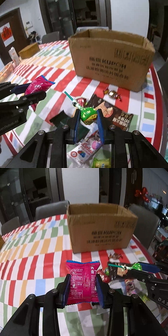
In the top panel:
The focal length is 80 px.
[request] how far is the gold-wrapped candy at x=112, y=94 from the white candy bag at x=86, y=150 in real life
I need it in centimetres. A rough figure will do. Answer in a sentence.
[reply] As the crow flies, the white candy bag at x=86, y=150 to the gold-wrapped candy at x=112, y=94 is 16 centimetres.
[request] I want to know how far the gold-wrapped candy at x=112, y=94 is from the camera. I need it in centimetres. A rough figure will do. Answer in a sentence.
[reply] The gold-wrapped candy at x=112, y=94 lies at roughly 22 centimetres from the camera.
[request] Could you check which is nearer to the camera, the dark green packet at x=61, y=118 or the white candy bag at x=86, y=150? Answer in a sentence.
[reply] Of the two, the dark green packet at x=61, y=118 and the white candy bag at x=86, y=150, the one nearest the camera is the white candy bag.
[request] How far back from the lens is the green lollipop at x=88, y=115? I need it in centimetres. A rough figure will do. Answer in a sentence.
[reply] The range from the camera to the green lollipop at x=88, y=115 is 10 centimetres.
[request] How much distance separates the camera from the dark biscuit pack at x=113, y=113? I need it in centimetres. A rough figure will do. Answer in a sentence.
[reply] Along the camera's viewing axis, the dark biscuit pack at x=113, y=113 is 17 centimetres out.
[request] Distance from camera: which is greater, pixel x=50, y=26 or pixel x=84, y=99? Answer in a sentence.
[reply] Between pixel x=50, y=26 and pixel x=84, y=99, the more distant from the lens is pixel x=50, y=26.
